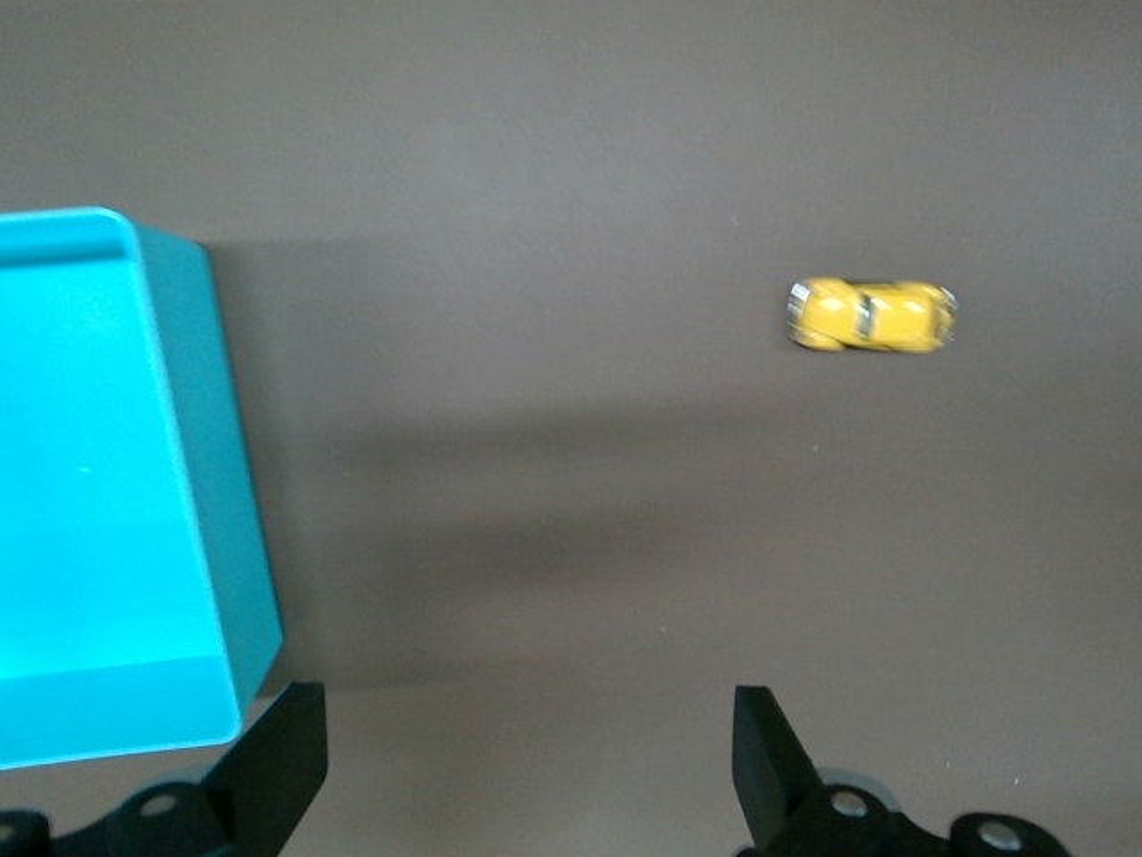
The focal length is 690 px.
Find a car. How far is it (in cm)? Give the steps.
Location: (839, 313)
Edges: (872, 281), (872, 349)
Apparent span = 349 - 281 = 68 px
Physical span ~ 4.5 cm
Distance from the camera = focal length * physical span / apparent span = 690 * 4.5 / 68 = 45.7 cm
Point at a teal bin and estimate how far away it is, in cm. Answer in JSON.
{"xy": [140, 632], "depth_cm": 52.0}
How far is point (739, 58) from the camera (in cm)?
45.5
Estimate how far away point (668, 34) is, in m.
0.449
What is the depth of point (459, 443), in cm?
50.1
